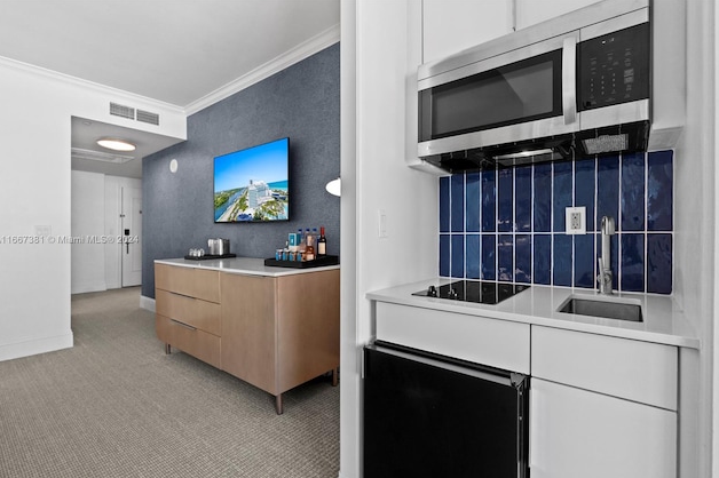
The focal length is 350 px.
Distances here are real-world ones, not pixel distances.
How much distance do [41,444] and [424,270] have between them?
2187mm

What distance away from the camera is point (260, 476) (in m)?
1.59

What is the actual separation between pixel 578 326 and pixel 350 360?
84 centimetres

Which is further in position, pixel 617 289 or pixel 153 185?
pixel 153 185

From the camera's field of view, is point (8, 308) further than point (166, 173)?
No

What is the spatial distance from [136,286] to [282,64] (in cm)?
631

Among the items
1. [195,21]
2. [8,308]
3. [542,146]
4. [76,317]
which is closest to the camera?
[542,146]

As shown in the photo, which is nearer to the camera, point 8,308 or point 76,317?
point 8,308

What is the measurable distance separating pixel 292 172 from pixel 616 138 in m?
2.33

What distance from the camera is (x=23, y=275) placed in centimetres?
325

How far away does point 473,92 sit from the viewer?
4.67 feet

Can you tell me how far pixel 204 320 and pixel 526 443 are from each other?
2.30 m

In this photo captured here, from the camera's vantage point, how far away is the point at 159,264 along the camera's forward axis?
3.20m

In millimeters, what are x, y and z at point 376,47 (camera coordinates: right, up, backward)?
(68, 794, -1470)

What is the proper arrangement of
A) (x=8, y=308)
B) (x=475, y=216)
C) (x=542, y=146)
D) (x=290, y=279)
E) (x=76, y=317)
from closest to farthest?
(x=542, y=146) < (x=475, y=216) < (x=290, y=279) < (x=8, y=308) < (x=76, y=317)

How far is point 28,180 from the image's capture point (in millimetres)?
3275

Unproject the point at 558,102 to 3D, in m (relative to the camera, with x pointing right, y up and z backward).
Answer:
(0.68, 0.47, -1.23)

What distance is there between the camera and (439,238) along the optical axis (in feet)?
6.39

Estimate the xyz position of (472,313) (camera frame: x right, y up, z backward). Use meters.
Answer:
(0.38, -0.25, -1.18)

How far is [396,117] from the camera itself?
1.61 m

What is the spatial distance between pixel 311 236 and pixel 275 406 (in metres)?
1.19

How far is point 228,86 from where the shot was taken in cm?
366

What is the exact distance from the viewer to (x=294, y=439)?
1878 millimetres
